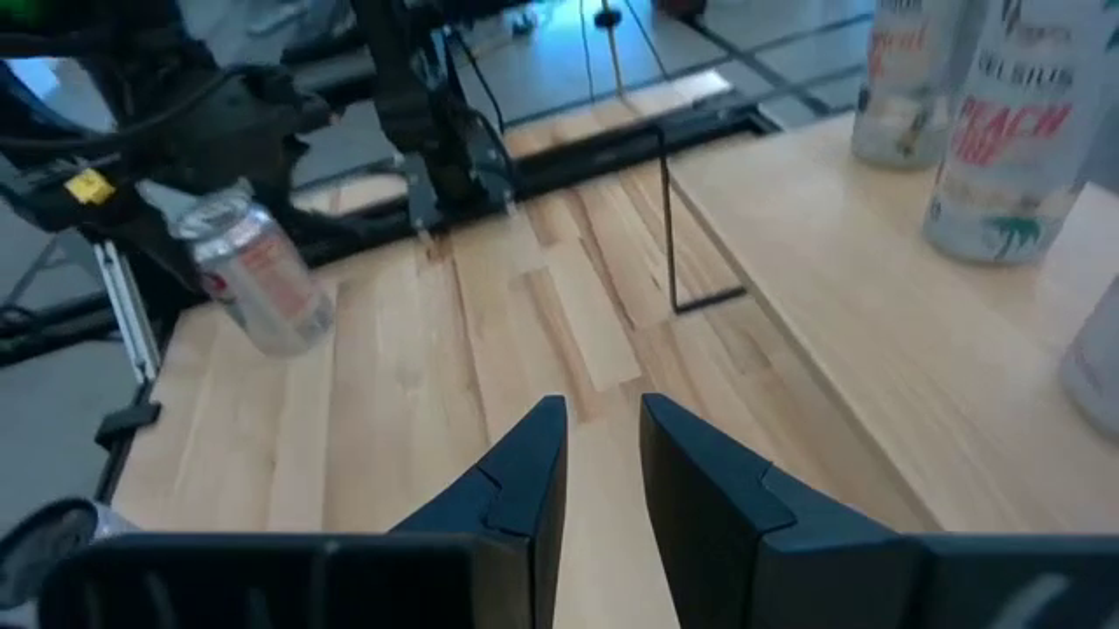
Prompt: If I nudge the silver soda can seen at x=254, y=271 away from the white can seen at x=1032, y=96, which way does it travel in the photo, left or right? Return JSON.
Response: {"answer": "left"}

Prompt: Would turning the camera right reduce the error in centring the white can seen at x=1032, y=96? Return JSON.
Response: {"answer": "yes"}

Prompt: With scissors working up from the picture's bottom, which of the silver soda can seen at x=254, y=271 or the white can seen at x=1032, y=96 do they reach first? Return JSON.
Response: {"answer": "the silver soda can"}

